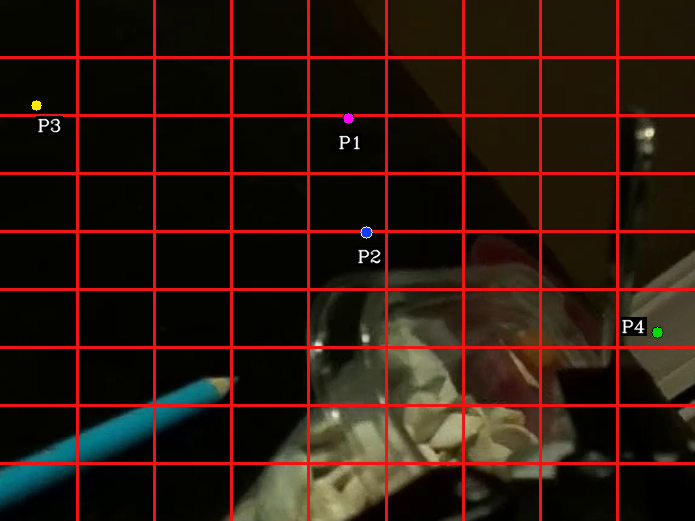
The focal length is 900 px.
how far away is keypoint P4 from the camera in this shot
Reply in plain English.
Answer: Approximately 154.6 cm.
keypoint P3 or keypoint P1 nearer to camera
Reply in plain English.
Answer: That's keypoint P3.
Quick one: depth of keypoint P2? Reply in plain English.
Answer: It's about 37.8 cm away.
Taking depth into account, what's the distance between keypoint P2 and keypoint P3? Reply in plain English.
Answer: Roughly 15.9 cm in a straight line.
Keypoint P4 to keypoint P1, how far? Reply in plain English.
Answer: approx 123.3 cm
